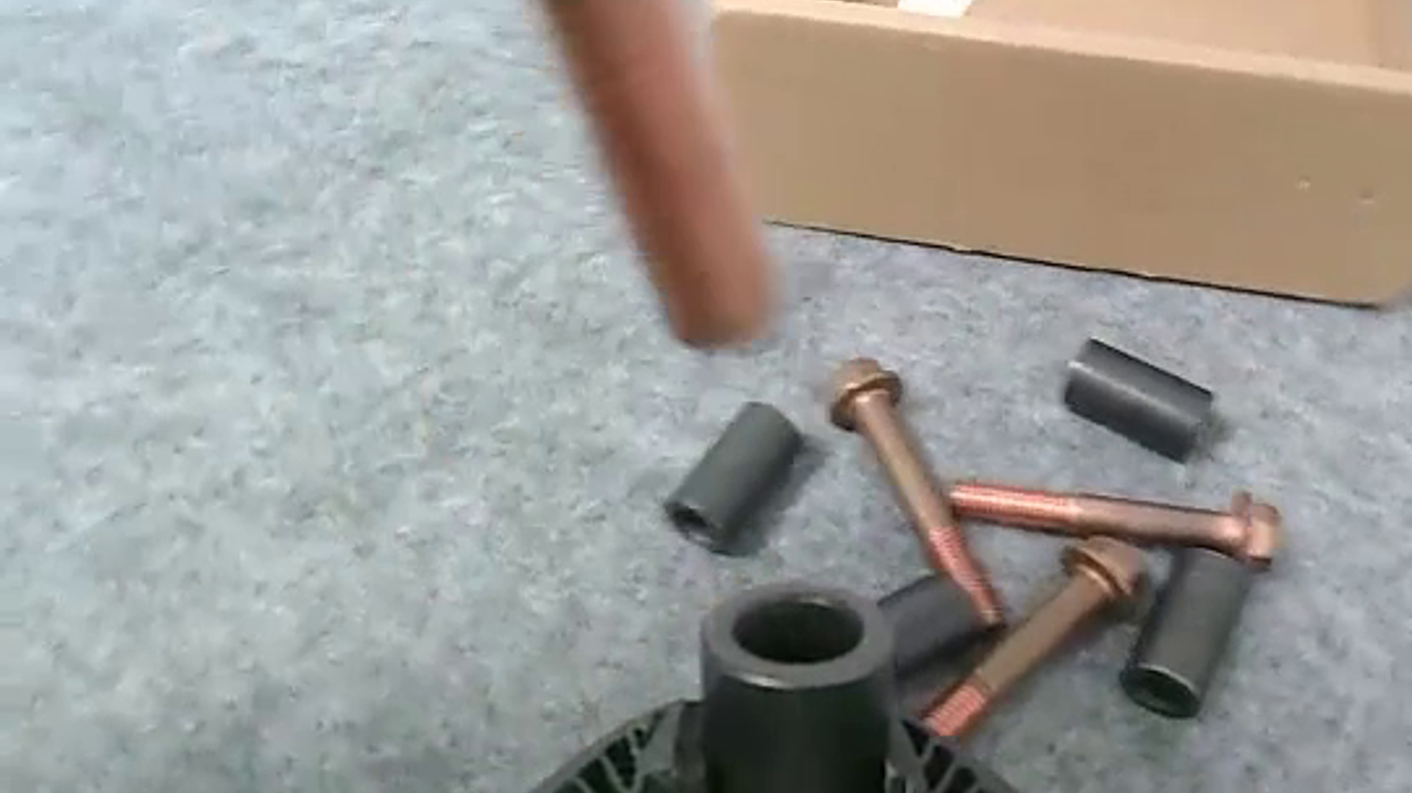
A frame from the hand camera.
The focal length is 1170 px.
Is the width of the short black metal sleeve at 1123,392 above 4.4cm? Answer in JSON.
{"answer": false}
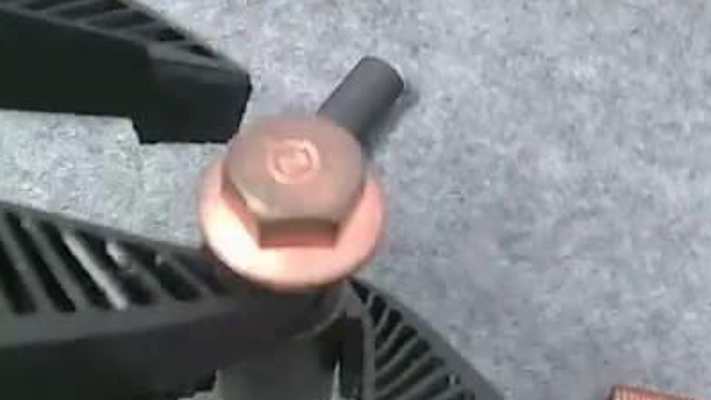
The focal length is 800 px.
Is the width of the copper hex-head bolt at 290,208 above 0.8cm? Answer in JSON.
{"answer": true}
